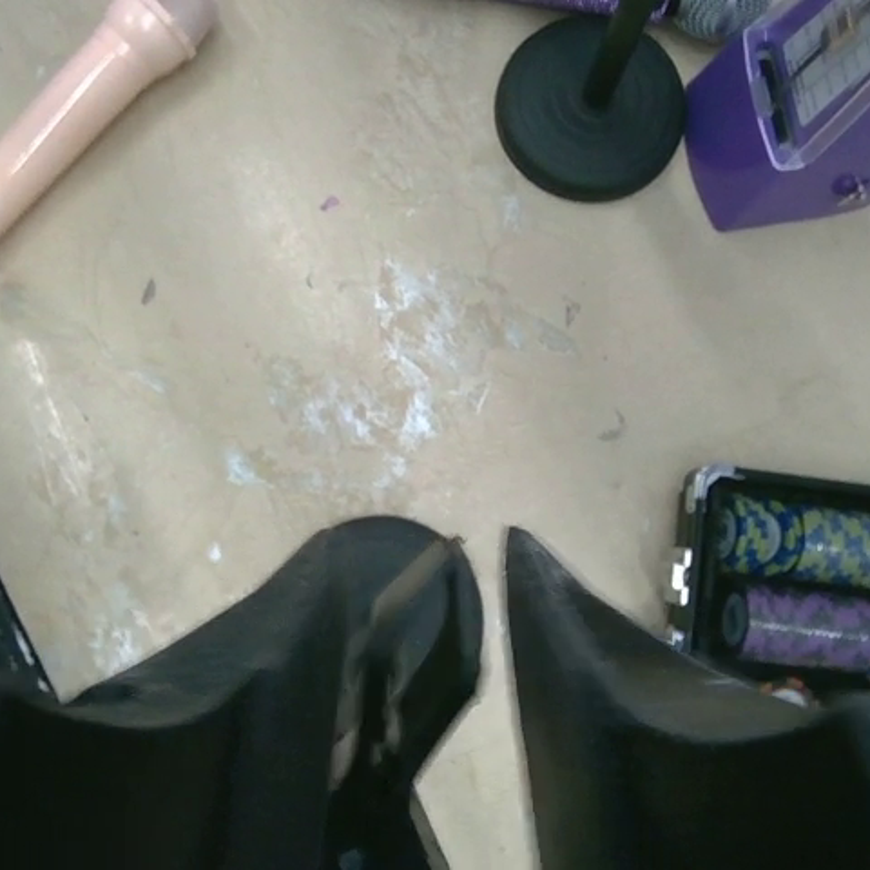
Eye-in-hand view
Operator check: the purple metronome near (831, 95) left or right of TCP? right
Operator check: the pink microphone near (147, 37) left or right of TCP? left
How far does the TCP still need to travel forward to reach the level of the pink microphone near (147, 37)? 35.7 centimetres
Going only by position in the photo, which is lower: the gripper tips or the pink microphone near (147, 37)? the gripper tips
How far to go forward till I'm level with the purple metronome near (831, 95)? 28.3 centimetres
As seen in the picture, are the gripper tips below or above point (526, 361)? below
